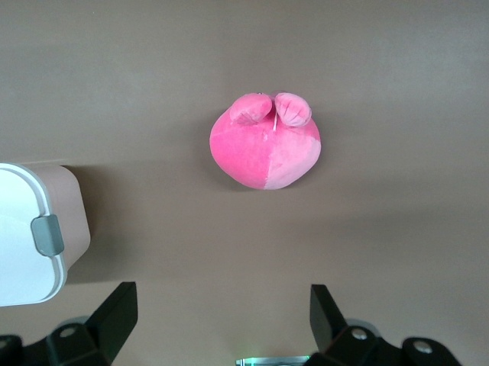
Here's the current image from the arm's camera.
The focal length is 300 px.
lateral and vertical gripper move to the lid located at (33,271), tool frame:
12.5 in left / 4.3 in down.
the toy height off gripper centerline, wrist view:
3.6 in up.
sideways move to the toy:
1.6 in right.
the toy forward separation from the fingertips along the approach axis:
11.2 in.
